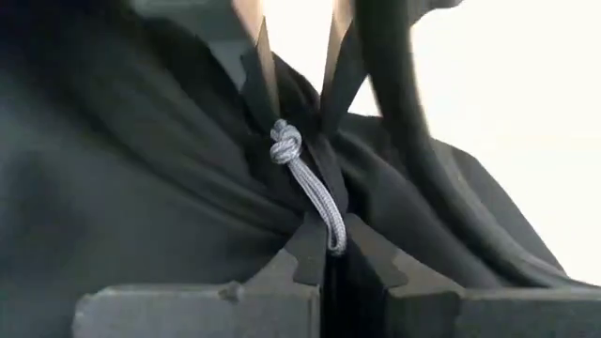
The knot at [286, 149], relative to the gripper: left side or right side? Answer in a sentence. Measured against the claw, the knot at [286, 149] lies left.
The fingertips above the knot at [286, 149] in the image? No.
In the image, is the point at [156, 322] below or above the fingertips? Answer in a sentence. The point at [156, 322] appears below the fingertips in the image.
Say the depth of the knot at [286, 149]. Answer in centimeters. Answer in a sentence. Measured from the camera, the knot at [286, 149] is 11.6cm away.
